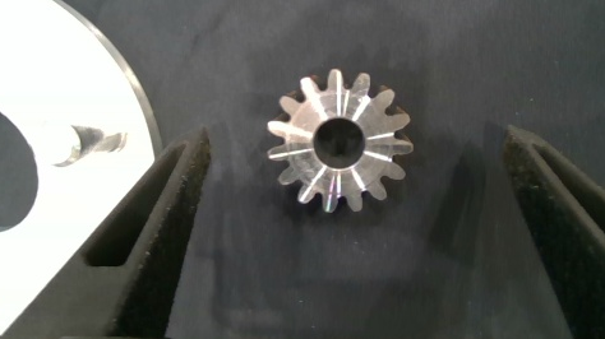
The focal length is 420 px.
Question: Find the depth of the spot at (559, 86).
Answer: Estimated at 132 millimeters.

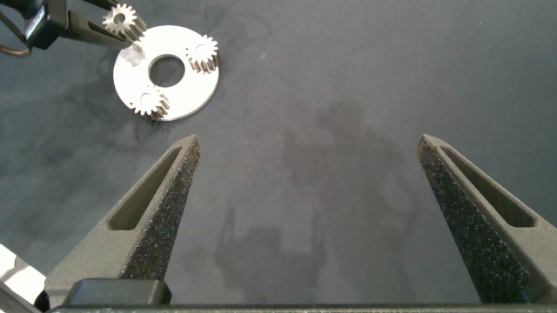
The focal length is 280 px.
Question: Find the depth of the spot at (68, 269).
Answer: Estimated at 67 millimeters.

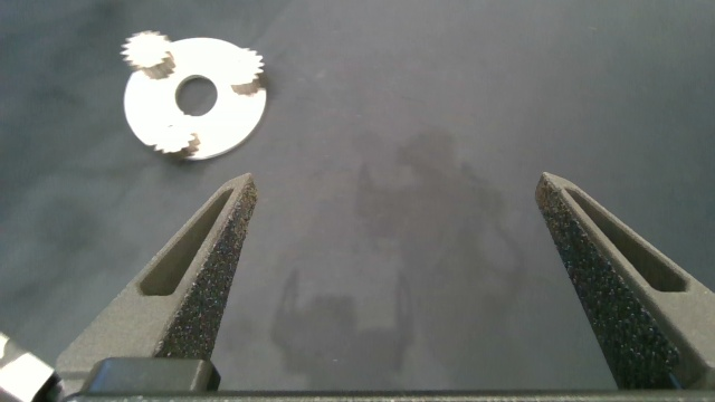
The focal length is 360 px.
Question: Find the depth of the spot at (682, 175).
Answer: Estimated at 407 millimeters.

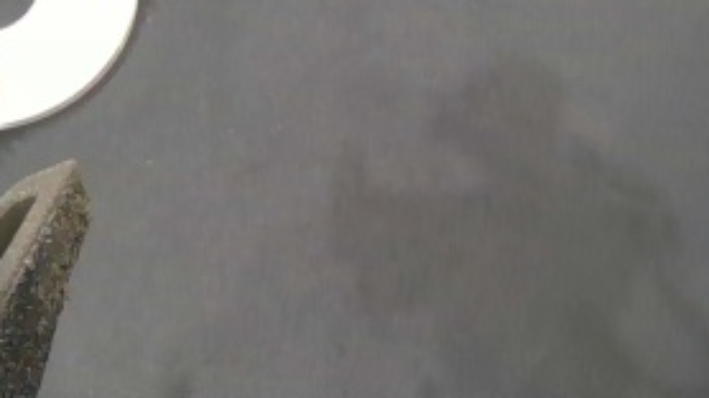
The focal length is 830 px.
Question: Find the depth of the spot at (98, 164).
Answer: Estimated at 369 millimeters.

